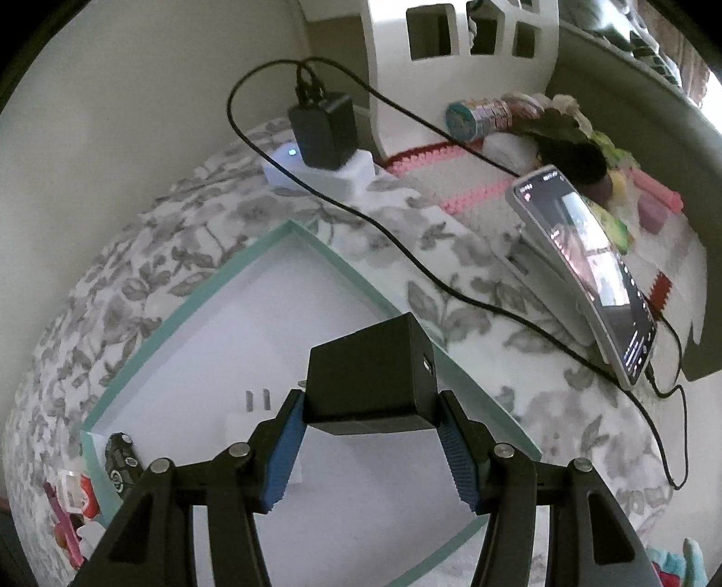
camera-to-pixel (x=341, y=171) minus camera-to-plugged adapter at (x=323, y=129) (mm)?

39 millimetres

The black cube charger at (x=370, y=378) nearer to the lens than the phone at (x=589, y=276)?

yes

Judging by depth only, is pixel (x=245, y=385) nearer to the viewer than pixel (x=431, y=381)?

no

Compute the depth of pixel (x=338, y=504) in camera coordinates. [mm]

130 millimetres

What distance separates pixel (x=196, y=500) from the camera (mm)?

54 millimetres

